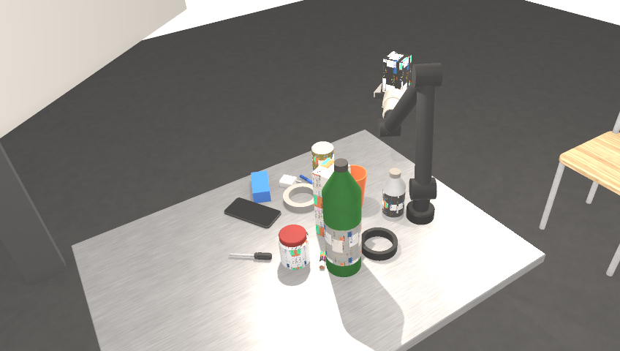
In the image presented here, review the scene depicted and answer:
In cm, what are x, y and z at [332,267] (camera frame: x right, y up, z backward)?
(5.4, -22.2, -113.4)

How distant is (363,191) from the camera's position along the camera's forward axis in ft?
4.255

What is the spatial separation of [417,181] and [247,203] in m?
0.493

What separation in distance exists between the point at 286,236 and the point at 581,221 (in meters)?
2.060

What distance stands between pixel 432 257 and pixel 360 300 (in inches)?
8.88

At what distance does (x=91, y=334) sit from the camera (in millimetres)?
2144

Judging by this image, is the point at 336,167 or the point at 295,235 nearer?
the point at 336,167

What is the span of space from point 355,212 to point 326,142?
1.356 ft

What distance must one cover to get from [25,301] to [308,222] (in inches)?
70.91

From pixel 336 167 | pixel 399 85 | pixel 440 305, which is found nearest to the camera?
pixel 336 167

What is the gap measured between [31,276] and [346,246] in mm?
2017

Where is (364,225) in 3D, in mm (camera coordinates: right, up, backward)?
(148, -137, -1280)

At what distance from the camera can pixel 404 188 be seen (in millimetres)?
1232

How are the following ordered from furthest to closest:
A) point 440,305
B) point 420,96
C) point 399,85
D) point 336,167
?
1. point 399,85
2. point 420,96
3. point 440,305
4. point 336,167

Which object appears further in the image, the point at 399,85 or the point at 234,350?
the point at 399,85

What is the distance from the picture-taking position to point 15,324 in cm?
221.7

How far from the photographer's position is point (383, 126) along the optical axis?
140.4 centimetres

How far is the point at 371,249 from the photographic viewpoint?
117.4cm

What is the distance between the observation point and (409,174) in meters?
1.449

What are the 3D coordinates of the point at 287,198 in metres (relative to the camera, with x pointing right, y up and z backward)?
(-0.064, -0.066, -1.355)

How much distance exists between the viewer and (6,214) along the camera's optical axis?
2.162 meters

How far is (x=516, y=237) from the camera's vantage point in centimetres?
120.9
